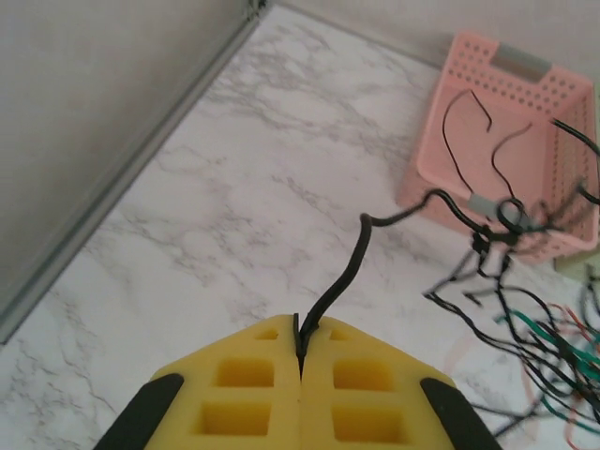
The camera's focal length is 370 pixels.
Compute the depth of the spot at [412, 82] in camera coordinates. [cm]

58.2 cm

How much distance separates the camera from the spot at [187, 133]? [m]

0.473 m

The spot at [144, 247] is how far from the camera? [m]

0.396 m

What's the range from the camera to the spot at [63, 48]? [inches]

13.2 in

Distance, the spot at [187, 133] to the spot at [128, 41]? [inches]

4.7 in

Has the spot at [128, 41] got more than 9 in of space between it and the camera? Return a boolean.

true

